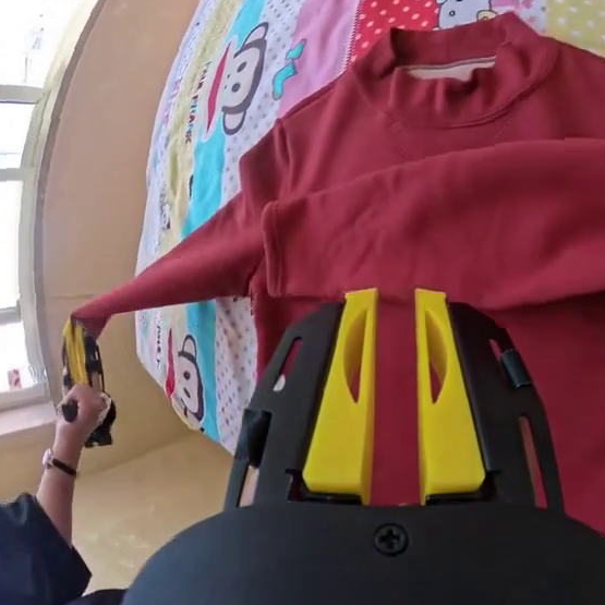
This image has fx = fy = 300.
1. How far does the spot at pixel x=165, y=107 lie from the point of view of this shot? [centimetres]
Roughly 71.4 centimetres from the viewpoint.
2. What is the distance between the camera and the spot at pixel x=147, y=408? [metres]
1.501 metres from the camera.
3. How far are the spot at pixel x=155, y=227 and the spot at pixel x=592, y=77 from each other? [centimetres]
Best guess: 85.8 centimetres.
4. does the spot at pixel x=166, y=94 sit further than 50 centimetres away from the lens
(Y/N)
Y
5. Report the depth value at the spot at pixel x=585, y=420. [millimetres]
Around 163 millimetres.
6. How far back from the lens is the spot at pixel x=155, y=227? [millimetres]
737 millimetres.
